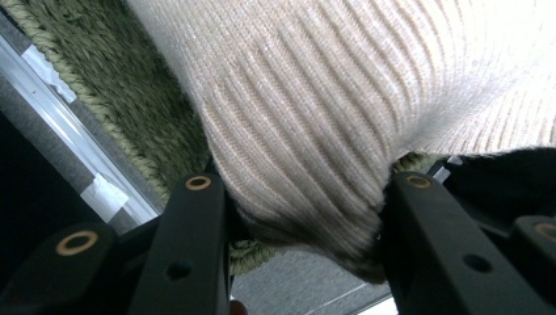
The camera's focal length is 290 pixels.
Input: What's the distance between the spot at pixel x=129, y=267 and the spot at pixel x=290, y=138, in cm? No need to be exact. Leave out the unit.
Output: 5
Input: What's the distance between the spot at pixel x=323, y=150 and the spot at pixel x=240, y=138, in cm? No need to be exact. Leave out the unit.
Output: 2
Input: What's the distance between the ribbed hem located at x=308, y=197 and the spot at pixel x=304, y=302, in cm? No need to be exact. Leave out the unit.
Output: 116
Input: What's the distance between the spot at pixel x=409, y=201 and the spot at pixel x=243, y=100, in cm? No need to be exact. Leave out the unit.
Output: 5
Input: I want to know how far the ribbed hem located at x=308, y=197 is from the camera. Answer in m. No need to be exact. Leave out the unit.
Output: 0.08
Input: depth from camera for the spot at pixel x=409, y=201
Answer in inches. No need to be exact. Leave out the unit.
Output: 3
